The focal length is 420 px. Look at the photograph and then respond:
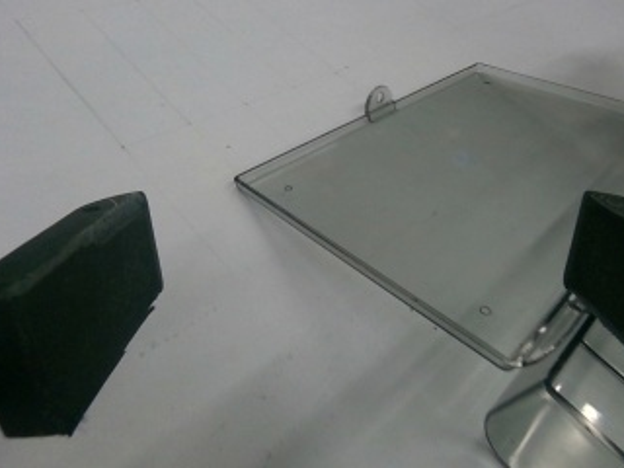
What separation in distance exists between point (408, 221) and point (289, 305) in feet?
0.216

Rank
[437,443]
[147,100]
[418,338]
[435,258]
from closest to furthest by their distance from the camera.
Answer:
[437,443] → [418,338] → [435,258] → [147,100]

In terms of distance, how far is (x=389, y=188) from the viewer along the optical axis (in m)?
0.189

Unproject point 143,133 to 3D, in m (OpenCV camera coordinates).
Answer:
(-0.072, -0.043, 0.185)

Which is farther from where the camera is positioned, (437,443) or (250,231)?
(250,231)

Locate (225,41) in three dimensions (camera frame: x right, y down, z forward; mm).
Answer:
(-48, -106, 236)

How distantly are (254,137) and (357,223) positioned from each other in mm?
63

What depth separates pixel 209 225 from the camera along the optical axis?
16.2 centimetres

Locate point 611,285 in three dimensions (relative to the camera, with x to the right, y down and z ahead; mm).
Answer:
(52, 9, 70)

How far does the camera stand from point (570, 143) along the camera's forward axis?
23.3 cm

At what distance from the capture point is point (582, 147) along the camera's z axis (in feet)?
0.767

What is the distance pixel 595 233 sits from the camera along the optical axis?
0.233ft

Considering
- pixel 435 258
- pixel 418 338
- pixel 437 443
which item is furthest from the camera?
pixel 435 258

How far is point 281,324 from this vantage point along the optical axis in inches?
5.62

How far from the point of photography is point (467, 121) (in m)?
0.229

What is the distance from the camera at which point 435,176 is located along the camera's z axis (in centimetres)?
19.9

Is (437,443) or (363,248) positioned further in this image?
(363,248)

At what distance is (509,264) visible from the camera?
0.173 metres

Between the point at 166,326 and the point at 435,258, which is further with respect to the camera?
the point at 435,258

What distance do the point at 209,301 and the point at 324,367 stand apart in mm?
44

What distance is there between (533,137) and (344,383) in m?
0.182

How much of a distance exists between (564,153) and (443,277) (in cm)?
12.6

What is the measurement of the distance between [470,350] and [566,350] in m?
0.046
